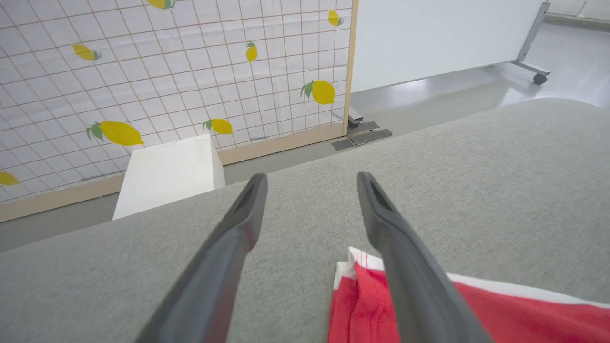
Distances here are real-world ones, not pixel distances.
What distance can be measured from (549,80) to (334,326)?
1.80 metres

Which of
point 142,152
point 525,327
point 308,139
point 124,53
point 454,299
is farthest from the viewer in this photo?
point 308,139

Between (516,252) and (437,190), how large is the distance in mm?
80

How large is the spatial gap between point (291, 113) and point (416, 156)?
522 millimetres

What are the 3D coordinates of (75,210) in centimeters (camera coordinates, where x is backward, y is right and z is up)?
(-67.6, -69.0, -14.7)

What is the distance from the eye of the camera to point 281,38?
0.60m

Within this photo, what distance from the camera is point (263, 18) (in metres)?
0.56

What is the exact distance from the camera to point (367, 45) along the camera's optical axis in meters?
0.89

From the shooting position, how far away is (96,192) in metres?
0.69

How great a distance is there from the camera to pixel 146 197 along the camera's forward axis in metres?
0.52

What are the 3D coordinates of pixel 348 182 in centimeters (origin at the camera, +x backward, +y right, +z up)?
(-25.3, 4.8, -2.2)

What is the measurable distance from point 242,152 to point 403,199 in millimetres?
634

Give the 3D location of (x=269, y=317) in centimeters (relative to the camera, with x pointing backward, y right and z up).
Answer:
(-15.5, -2.3, -10.5)

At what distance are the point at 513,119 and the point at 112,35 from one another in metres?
0.77

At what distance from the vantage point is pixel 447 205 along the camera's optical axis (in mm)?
219

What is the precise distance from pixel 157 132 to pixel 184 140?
0.231ft

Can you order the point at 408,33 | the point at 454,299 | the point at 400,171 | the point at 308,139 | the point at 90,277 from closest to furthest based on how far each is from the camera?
the point at 454,299 → the point at 90,277 → the point at 400,171 → the point at 308,139 → the point at 408,33

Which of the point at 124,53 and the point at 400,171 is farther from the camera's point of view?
the point at 124,53

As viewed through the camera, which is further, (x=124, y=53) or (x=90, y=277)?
(x=124, y=53)

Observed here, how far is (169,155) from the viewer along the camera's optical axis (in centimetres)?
63.3

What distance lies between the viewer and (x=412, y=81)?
42.59 inches

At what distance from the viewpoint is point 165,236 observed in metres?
0.21

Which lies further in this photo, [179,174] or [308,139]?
[308,139]
